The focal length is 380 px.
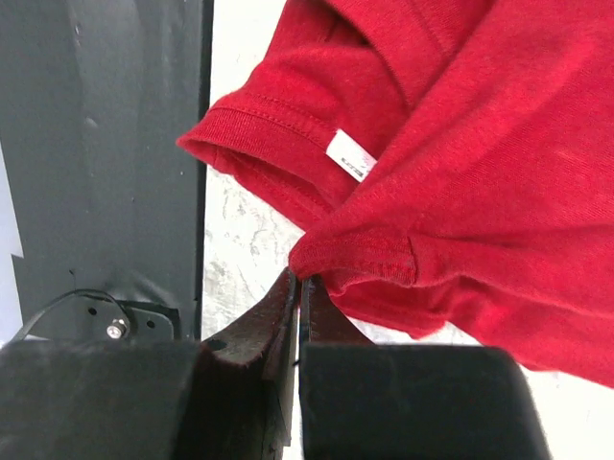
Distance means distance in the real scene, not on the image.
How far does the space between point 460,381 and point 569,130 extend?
15.0 centimetres

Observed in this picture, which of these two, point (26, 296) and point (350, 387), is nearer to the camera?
point (350, 387)

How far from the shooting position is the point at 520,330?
196mm

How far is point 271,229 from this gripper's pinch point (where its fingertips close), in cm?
7.2

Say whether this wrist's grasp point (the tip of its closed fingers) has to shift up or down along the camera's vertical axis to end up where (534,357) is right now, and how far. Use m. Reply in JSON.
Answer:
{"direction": "down", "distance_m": 0.050}

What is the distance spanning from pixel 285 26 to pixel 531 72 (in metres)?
0.099

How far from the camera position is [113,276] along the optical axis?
0.241 metres

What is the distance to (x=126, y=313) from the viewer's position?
24.7 centimetres

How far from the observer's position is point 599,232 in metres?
0.159

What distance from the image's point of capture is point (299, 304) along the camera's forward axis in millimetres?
109

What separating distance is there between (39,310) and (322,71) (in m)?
0.245

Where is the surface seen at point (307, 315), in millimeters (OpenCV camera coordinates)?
(-2, 22, 94)

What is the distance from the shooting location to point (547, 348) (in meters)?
0.194

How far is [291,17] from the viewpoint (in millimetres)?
160

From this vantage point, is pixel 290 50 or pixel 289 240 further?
pixel 289 240

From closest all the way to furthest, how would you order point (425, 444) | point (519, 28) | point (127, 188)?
point (425, 444) → point (519, 28) → point (127, 188)

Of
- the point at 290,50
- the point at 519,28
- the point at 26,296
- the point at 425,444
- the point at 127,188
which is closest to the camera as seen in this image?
the point at 425,444

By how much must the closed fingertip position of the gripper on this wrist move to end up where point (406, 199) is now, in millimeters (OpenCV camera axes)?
(42, -30, 1)

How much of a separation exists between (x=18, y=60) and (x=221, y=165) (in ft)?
0.411

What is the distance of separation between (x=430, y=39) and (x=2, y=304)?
0.315 meters

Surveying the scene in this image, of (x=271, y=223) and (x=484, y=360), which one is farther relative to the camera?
(x=271, y=223)

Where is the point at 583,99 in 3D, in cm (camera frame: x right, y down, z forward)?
(10.1, -4.8, 14.0)

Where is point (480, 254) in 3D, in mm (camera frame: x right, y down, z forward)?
(70, 11, 160)

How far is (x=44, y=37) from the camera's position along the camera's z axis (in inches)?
7.31

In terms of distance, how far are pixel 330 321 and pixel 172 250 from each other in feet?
0.542

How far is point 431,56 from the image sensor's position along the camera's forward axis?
147 mm

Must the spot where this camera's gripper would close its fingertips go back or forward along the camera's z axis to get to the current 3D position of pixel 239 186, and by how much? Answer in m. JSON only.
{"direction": "forward", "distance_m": 0.059}
